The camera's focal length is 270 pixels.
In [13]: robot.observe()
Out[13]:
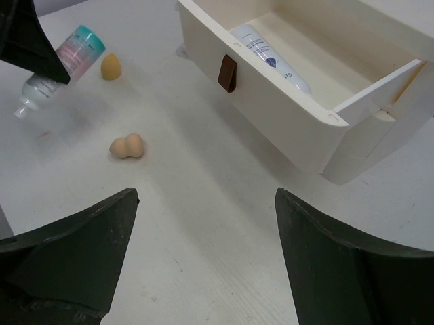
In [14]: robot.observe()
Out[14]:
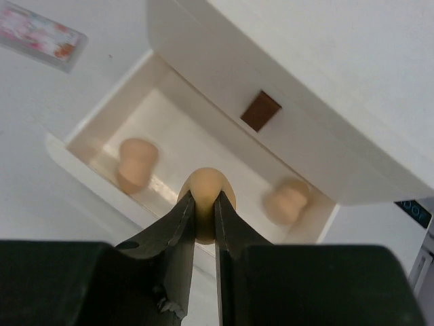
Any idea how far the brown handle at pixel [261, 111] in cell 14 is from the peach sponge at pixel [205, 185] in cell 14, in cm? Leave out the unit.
10
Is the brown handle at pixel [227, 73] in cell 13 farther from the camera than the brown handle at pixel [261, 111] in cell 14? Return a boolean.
True
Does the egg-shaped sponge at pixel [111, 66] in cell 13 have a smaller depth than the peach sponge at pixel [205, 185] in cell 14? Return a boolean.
False
